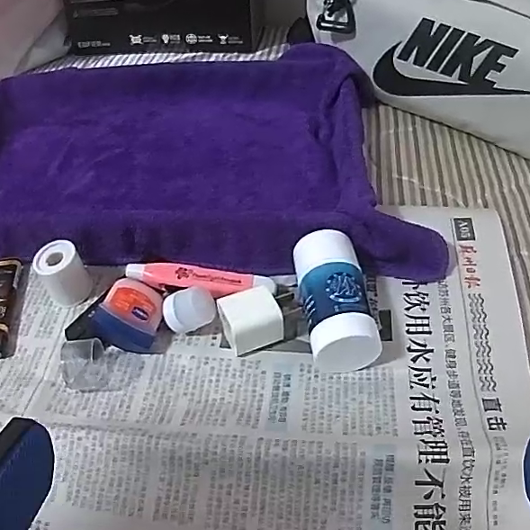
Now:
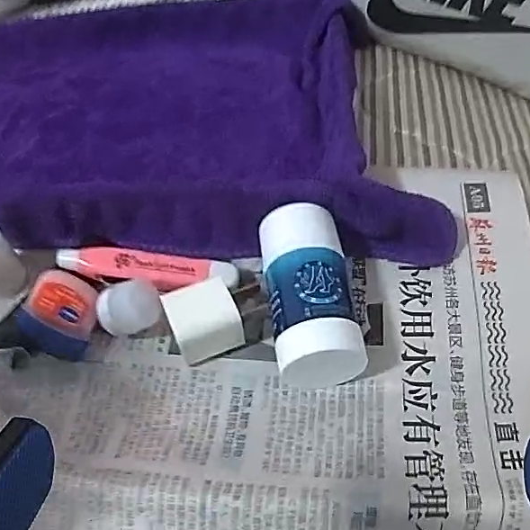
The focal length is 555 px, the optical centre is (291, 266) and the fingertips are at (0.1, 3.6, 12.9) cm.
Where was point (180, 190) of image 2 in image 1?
[227, 218]
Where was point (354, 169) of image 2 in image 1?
[367, 204]
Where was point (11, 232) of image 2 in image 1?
[81, 249]
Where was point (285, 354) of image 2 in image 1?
[319, 341]
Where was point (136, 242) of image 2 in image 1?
[189, 260]
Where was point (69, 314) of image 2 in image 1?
[140, 313]
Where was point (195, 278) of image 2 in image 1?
[242, 287]
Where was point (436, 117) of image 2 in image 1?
[431, 165]
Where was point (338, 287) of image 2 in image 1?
[359, 292]
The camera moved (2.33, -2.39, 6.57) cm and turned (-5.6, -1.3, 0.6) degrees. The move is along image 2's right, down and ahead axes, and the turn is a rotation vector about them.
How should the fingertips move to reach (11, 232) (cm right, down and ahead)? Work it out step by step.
Same point in image 1: (81, 249)
Lens distortion: too large to triangulate
Depth by eye: about 27.3 cm
Right of the camera: about -15.2 cm
Down from the camera: about -1.8 cm
From the fingertips = (right, down, depth) - fingertips = (-15.2, -1.8, 27.3) - (0.1, 3.6, 12.9) = (-15.3, -5.4, 14.4) cm
Would closing now pinch that exact spot? no
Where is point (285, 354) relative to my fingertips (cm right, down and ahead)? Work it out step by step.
Same point in image 1: (319, 341)
Lens distortion: small
With the camera's turn undone = (319, 341) rotated by (5.6, 1.3, -0.6) degrees = (332, 286)
Shift in y = 286 - 354 = -68 px
Pixels from centre = 286 - 266 = 20 px
Depth = (focal length * move down - pixels from centre * move ahead) / shift = (555 * (-2.39) - 20 * 6.57) / (-68) = (-1326.45 - 131.4) / (-68) = -1457.85 / (-68) = 21.4 cm
Right of the camera = (x - centre x) * depth / focal length = (285 - 291) * 21.4 / 555 = -0.2 cm
Down from the camera = (y - centre y) * depth / focal length = (354 - 266) * 21.4 / 555 = 3.4 cm
From the fingertips = (right, down, depth) - fingertips = (-0.2, 3.4, 21.4) - (0.1, 3.6, 12.9) = (-0.3, -0.2, 8.5) cm
Would closing now pinch that exact spot? no
